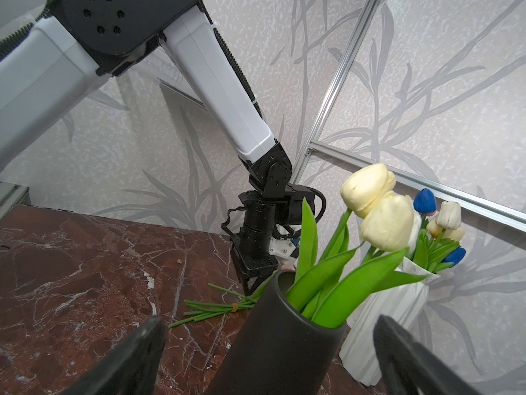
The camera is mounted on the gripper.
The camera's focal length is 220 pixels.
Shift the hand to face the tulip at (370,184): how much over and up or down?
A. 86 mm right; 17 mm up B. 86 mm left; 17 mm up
A
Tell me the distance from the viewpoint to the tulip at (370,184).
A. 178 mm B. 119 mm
A
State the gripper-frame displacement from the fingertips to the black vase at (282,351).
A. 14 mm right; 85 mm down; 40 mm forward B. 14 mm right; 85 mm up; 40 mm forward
A
